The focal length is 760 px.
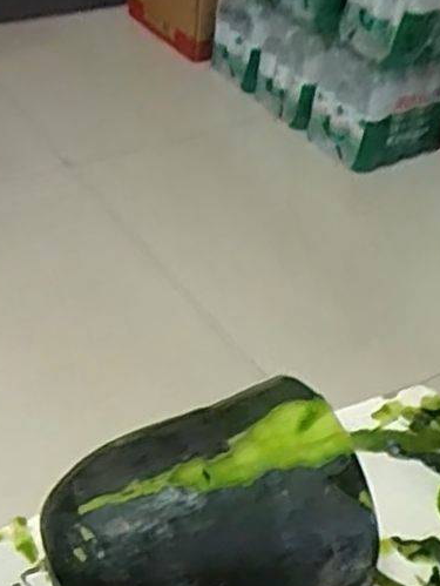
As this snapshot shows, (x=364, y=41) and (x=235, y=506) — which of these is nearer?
(x=235, y=506)

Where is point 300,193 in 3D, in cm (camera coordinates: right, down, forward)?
(17.0, -20.8, 164.8)

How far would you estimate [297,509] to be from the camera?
50.0 centimetres

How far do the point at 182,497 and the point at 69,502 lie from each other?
8.2 cm

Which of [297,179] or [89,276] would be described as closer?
[89,276]

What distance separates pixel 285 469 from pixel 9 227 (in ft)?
3.882

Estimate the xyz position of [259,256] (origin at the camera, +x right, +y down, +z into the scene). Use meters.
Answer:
(0.081, -0.072, 1.594)

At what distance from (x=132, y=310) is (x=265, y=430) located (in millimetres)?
857

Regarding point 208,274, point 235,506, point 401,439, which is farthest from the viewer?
point 208,274

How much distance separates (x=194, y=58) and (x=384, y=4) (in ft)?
1.941

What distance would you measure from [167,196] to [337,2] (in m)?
0.508

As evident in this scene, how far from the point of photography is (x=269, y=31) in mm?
1672

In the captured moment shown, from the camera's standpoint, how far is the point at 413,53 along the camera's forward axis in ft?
4.702

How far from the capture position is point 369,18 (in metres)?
1.422

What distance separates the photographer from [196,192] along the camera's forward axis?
66.48 inches

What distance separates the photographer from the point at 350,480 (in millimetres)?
507

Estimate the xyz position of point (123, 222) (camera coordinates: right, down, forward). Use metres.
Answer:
(-0.203, -0.145, 1.608)

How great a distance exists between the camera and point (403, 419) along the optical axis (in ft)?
2.487

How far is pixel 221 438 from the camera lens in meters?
0.521

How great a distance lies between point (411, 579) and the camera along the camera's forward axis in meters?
0.623

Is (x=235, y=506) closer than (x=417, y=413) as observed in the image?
Yes

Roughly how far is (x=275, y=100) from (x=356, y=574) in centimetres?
133.2

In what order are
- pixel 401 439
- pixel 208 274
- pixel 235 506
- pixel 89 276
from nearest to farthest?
pixel 235 506 < pixel 401 439 < pixel 89 276 < pixel 208 274
